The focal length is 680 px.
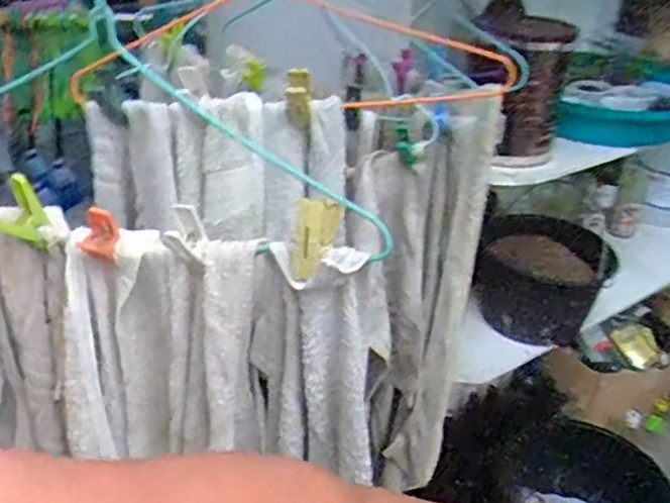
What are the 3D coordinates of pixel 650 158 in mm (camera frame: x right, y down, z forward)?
(773, -229, 1658)

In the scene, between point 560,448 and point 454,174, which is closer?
point 454,174

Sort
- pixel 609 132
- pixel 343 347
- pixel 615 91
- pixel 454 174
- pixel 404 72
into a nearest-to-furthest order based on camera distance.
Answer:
pixel 343 347 → pixel 454 174 → pixel 404 72 → pixel 609 132 → pixel 615 91

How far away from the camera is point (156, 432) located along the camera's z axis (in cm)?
64.3

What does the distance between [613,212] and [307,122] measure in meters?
1.285

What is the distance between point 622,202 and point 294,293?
141.7 centimetres

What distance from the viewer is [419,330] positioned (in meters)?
0.872

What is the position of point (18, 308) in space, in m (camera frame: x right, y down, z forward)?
(-0.279, 0.050, 0.596)

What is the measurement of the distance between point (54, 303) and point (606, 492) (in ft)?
4.778

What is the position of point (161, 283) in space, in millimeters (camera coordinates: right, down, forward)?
(-141, 26, 553)

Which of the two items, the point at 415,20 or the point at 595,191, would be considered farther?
the point at 595,191

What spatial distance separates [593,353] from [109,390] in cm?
156.0

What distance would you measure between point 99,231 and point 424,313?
1.500 feet

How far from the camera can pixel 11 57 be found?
5.127 feet

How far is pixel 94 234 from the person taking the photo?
545 mm

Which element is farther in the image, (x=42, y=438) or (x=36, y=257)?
(x=42, y=438)

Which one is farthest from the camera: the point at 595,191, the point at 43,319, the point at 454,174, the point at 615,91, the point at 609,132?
the point at 595,191

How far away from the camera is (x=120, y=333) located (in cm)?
59.1

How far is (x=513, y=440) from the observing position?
1710 mm

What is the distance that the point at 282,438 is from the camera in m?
0.587

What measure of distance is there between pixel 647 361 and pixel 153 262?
1740 mm

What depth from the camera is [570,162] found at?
118.7 centimetres

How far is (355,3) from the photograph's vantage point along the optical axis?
97.4 centimetres
